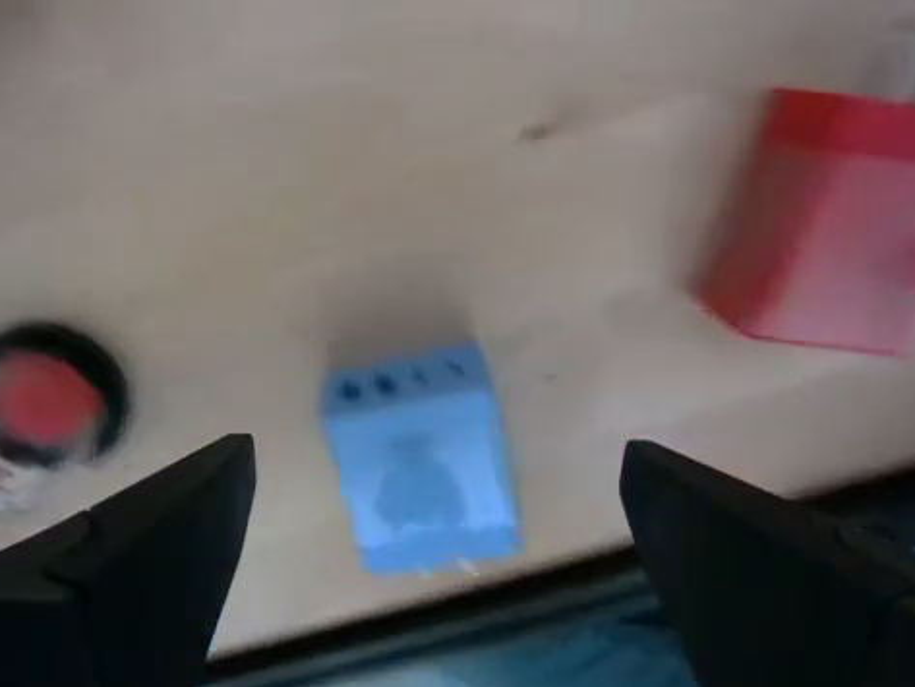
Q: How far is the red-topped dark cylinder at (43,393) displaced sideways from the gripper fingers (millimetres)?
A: left: 100 millimetres
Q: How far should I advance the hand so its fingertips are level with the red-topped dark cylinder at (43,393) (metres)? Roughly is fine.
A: 0.06 metres
